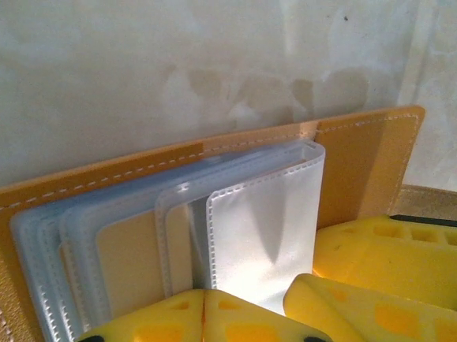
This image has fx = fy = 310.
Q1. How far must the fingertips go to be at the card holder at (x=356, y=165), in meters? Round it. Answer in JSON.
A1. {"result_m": 0.08}

